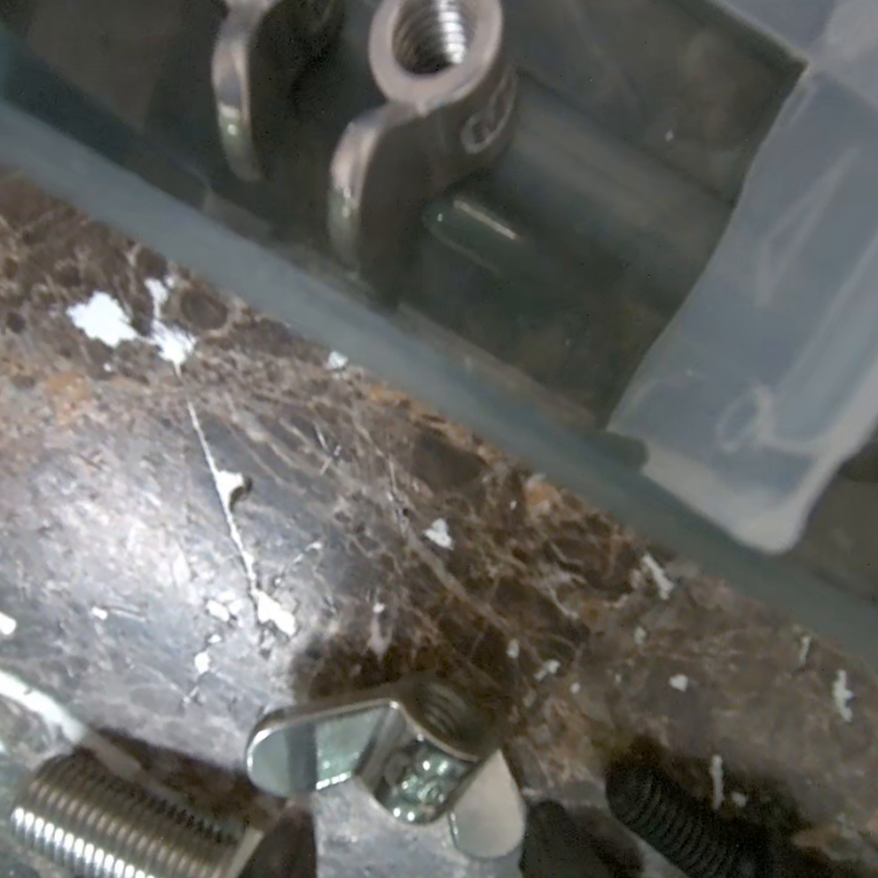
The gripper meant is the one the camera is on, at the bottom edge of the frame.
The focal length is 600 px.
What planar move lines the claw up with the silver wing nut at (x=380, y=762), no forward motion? About 7 mm left and 7 mm up.
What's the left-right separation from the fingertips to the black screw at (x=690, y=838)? Around 47 mm right.
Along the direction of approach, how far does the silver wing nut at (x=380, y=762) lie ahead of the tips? Estimated 8 mm.
